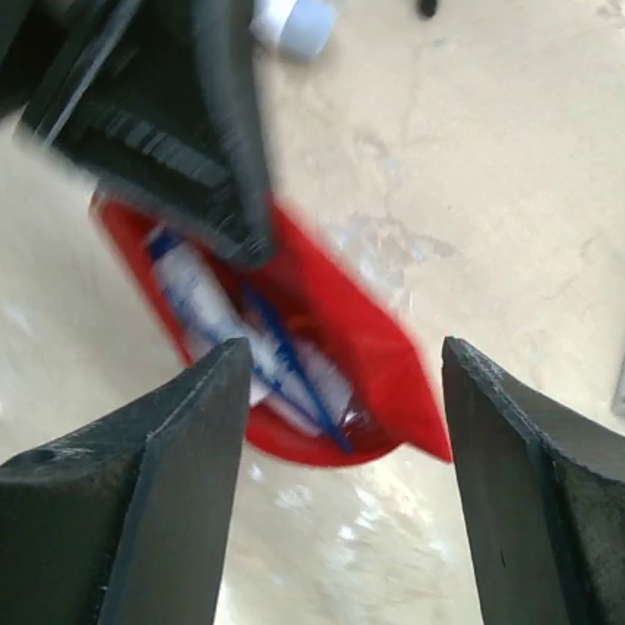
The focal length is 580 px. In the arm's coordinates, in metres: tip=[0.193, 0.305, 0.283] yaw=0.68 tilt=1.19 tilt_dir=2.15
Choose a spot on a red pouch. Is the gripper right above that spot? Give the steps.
Red pouch: pixel (308, 287)
Going straight down, the gripper lands at: (296, 389)
Offset right in the picture ≈ -0.004 m
Offset up in the picture ≈ 0.028 m
Picture right, in the arm's axes = (cos(yaw), sin(yaw)) = (cos(0.68), sin(0.68)) = (0.778, 0.629)
Picture up, in the arm's axes = (-sin(yaw), cos(yaw)) = (-0.629, 0.778)
Move = offset right × picture right + offset up × picture up = -0.004 × (0.778, 0.629) + 0.028 × (-0.629, 0.778) = (-0.021, 0.019) m
Goal = tip + move = (0.193, 0.305) + (-0.021, 0.019) = (0.172, 0.324) m
Distance to move = √((-0.021)² + 0.019²) = 0.028 m
Lined up (within 0.02 m)? 0.028 ≥ 0.02, so no
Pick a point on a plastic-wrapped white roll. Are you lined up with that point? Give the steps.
Plastic-wrapped white roll: pixel (292, 24)
Going straight down, the gripper lands at: (296, 389)
Offset right in the picture ≈ 0.006 m
Offset up in the picture ≈ 0.278 m
Picture right, in the arm's axes = (cos(yaw), sin(yaw)) = (cos(0.68), sin(0.68)) = (0.778, 0.629)
Picture up, in the arm's axes = (-sin(yaw), cos(yaw)) = (-0.629, 0.778)
Move = offset right × picture right + offset up × picture up = 0.006 × (0.778, 0.629) + 0.278 × (-0.629, 0.778) = (-0.170, 0.220) m
Goal = tip + move = (0.193, 0.305) + (-0.170, 0.220) = (0.023, 0.525) m
Distance to move = √((-0.170)² + 0.220²) = 0.278 m
Lined up (within 0.02 m)? 0.278 ≥ 0.02, so no
